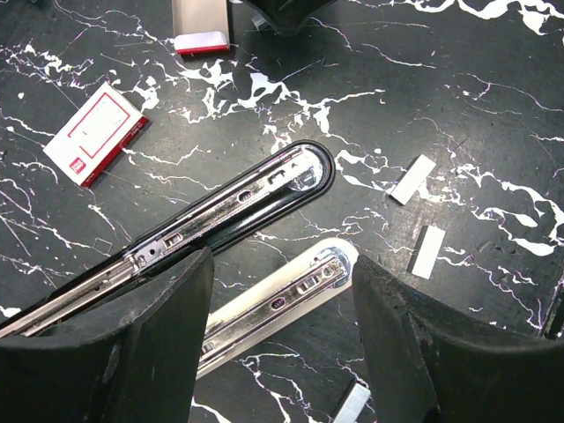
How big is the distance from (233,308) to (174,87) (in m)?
0.166

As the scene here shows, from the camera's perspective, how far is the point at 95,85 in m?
0.288

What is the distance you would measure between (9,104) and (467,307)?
369 millimetres

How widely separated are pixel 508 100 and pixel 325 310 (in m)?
0.193

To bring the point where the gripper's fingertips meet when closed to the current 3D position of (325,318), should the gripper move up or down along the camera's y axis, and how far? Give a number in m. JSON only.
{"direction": "down", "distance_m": 0.055}

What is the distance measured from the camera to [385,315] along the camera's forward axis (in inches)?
3.89

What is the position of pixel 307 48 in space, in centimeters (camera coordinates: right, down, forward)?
(1.8, -11.7, 27.5)

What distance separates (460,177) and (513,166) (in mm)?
36

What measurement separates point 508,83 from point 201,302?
256 millimetres

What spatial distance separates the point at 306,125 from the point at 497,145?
0.435 feet

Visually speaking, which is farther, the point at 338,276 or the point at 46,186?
the point at 46,186

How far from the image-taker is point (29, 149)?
0.289 m

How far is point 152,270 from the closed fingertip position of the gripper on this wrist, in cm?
13.3

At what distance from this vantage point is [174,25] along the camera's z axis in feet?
0.913

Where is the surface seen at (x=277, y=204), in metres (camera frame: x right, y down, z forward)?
(-0.003, -0.005, 0.267)

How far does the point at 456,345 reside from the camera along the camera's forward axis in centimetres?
6.1

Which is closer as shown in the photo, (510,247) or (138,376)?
(138,376)

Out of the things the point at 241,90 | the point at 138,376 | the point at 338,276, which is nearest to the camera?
the point at 138,376

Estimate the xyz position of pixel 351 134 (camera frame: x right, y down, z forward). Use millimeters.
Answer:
(49, -54, 269)

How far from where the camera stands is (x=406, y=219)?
262 mm

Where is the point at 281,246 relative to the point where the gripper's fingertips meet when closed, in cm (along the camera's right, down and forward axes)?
(0.1, 0.5, 11.9)

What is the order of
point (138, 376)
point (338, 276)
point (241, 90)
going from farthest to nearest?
point (241, 90) → point (338, 276) → point (138, 376)

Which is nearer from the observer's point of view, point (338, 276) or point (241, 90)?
point (338, 276)

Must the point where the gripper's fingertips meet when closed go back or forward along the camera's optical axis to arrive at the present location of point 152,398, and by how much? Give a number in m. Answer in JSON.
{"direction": "back", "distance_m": 0.063}

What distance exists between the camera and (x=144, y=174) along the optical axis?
28.0cm

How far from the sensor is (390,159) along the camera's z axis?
0.265 metres

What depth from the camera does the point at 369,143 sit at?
26.7 cm
